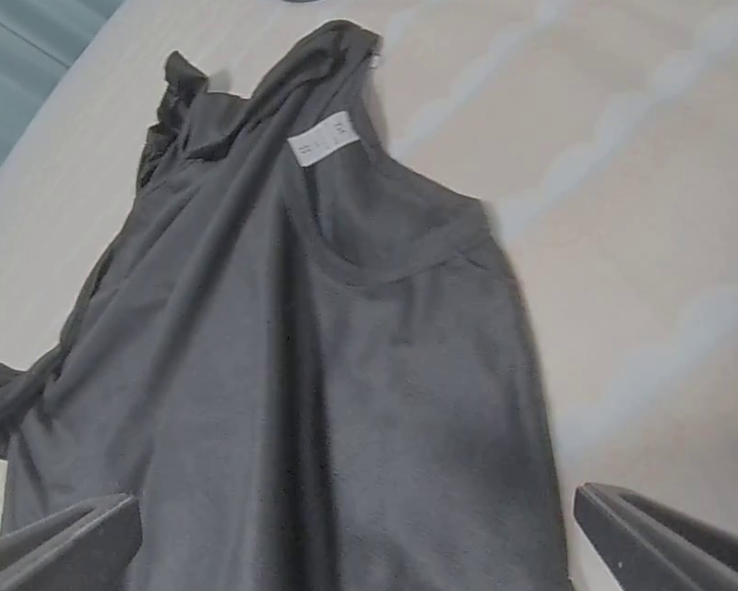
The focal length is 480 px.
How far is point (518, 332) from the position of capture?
158 mm

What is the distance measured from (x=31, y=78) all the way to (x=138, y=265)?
61.17 inches

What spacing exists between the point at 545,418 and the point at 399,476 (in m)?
0.055

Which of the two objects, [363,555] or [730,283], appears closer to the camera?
[730,283]

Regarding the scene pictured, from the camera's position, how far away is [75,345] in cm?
35.7

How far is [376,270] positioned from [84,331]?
0.934 feet

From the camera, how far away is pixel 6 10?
1.099 m

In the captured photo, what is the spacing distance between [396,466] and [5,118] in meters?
1.894

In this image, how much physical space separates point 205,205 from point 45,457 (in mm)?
247

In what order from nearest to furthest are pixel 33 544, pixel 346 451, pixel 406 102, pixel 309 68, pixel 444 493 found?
pixel 33 544
pixel 444 493
pixel 346 451
pixel 406 102
pixel 309 68

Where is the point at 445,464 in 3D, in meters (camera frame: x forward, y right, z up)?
(0.157, 0.026, -0.057)

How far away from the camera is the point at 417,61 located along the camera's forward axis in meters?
0.240

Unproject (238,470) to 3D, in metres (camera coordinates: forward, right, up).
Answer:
(0.210, -0.059, -0.081)

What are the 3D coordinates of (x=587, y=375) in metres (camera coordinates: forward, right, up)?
(0.145, 0.069, -0.026)

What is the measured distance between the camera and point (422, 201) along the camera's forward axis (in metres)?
0.202

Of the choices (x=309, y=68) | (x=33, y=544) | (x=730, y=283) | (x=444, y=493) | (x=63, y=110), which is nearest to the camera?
(x=33, y=544)

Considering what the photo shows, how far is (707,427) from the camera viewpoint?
0.119 meters

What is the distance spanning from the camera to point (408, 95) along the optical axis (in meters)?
0.235

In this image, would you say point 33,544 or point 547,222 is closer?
point 33,544

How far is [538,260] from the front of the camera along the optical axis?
0.167 m

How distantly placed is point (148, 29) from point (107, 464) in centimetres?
67.4

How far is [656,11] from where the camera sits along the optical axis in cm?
16.5
